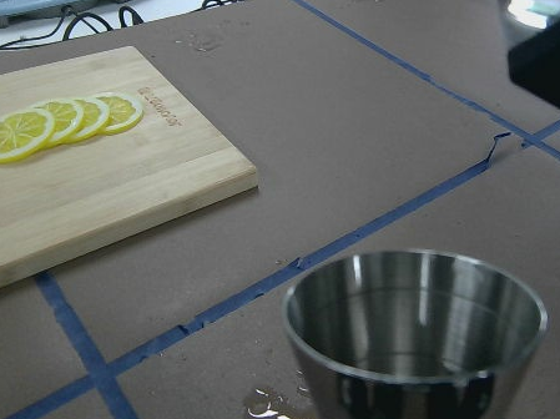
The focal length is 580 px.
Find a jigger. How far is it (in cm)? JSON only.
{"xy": [414, 343], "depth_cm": 13.8}
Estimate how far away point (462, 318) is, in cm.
13.4
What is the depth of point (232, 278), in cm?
37.3
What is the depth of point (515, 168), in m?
0.490
